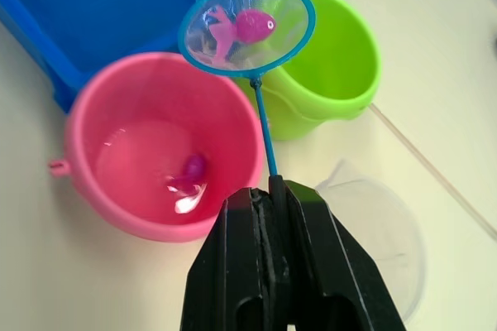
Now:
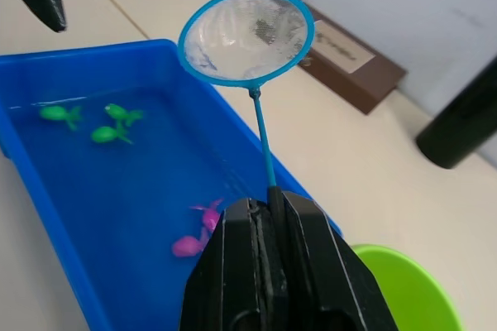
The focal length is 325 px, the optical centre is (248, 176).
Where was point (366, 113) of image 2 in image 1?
out of view
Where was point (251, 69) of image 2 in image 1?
moved
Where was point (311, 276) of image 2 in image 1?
on the gripper
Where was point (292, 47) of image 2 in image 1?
moved
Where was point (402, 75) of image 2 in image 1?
out of view
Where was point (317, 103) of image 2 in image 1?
out of view
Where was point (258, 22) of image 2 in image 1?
out of view
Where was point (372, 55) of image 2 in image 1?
out of view
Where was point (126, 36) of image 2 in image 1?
out of view
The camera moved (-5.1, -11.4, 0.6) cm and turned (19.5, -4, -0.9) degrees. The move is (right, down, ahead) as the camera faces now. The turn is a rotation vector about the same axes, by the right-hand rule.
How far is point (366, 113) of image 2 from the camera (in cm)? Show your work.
Match in image 1: out of view, so can't triangulate
Depth ≈ 53.1 cm
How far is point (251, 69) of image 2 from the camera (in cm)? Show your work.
Match in image 1: it moved, so can't triangulate
Depth ≈ 17.2 cm
